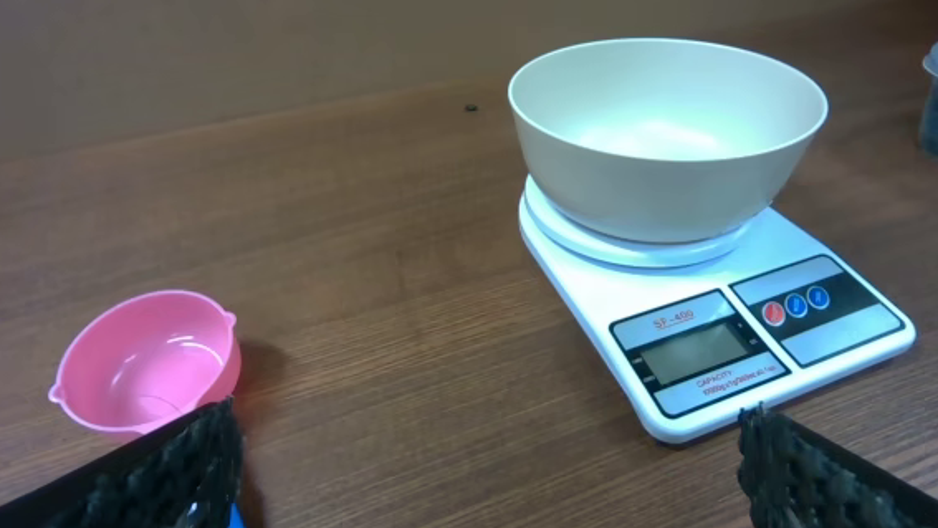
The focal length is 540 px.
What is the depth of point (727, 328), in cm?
26.6
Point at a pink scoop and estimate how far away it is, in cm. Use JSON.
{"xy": [149, 366], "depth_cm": 27.7}
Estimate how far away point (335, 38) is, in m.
0.535
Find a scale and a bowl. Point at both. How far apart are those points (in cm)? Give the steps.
Scale: at (730, 320), depth ≈ 26.9 cm
Bowl: at (669, 126), depth ≈ 36.9 cm
Offset across the image ≈ 12.0 cm
Depth offset = 36.9 - 26.9 = 10.0 cm
Total distance = sqrt(offset across the image^2 + depth offset^2) = sqrt(12.0^2 + 10.0^2) = 15.6 cm
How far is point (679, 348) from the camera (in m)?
0.258
